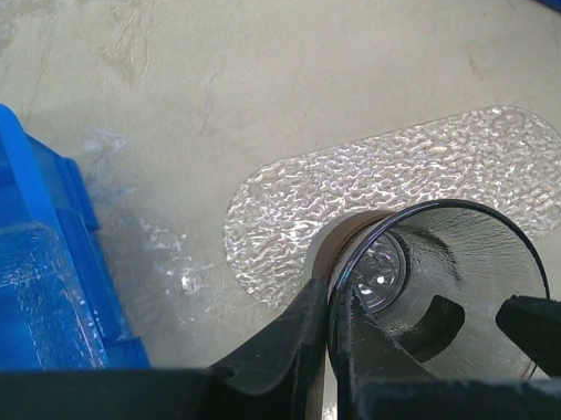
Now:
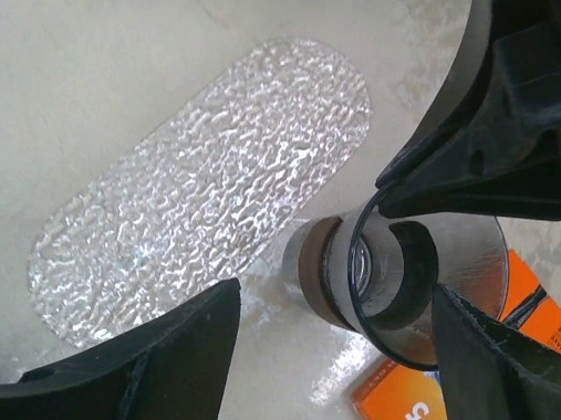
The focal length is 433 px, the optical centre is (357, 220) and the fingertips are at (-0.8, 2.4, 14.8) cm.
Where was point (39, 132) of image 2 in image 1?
[297, 93]
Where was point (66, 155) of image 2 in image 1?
[306, 121]
